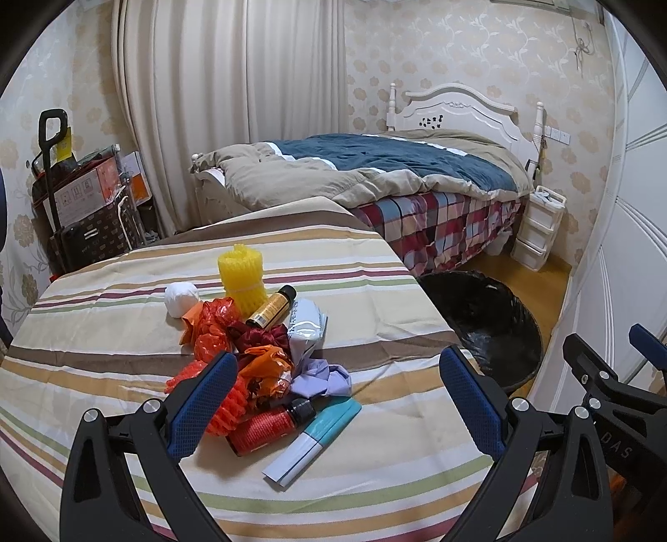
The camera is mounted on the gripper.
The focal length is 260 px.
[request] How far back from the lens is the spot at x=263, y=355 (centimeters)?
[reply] 17.2 centimeters.
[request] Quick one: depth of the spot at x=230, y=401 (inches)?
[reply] 5.7 inches.
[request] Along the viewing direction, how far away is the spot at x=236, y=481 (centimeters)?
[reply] 13.4 centimeters.
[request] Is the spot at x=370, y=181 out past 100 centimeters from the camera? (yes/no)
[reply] No.
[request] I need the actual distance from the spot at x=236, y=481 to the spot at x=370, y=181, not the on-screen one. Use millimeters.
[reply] 614 millimeters.
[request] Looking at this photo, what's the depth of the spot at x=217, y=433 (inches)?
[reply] 5.4 inches.
